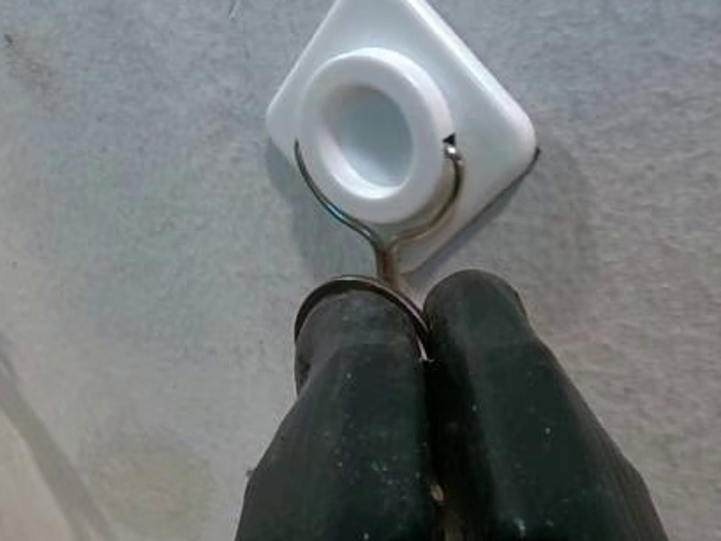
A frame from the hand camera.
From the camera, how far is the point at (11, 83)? Approx. 0.19 metres
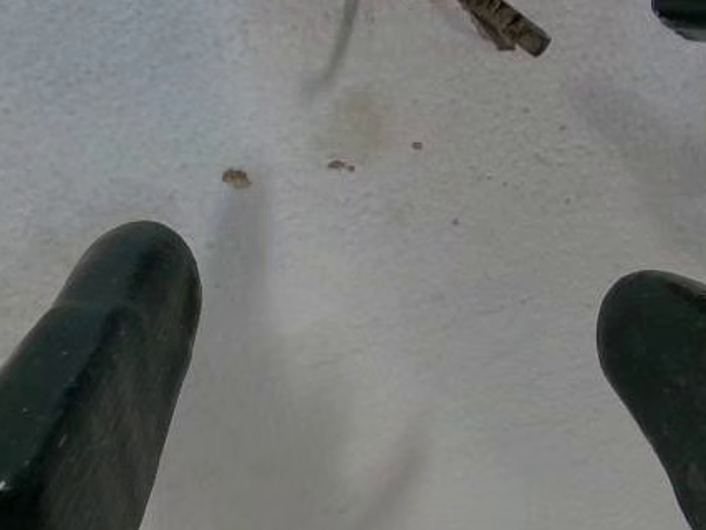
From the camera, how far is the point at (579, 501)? Approx. 0.32 metres
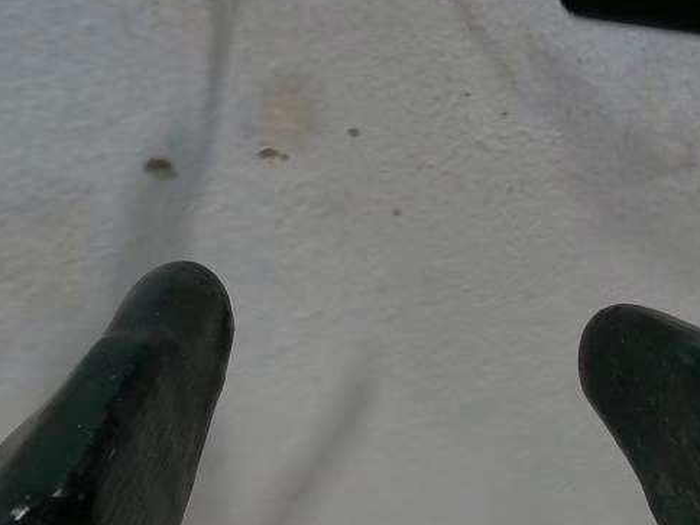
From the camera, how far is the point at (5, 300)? Approx. 0.19 metres
